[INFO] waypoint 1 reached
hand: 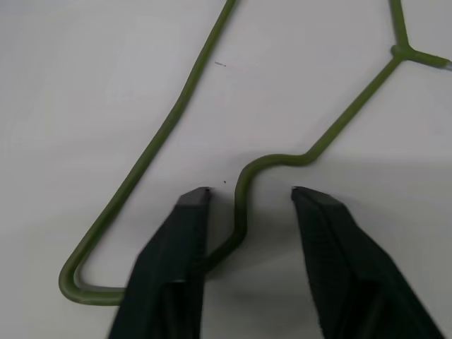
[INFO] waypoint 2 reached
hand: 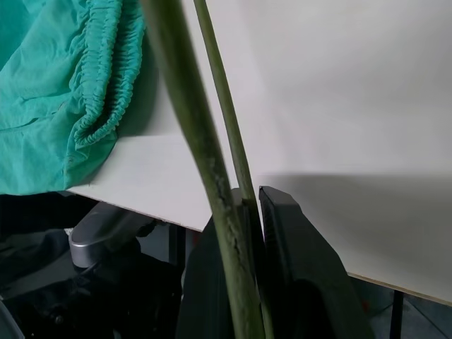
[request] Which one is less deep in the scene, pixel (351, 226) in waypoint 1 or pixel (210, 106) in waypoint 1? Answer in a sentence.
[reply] Pretty sure it's pixel (351, 226) in waypoint 1.
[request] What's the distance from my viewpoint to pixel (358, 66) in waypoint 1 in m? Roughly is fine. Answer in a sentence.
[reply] The depth is 0.12 m.
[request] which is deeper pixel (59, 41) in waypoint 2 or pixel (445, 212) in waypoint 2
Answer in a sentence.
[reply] Pixel (59, 41) in waypoint 2 is further away.
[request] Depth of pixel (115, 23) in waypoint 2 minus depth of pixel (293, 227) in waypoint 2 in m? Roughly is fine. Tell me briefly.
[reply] Approximately 0.07 m.
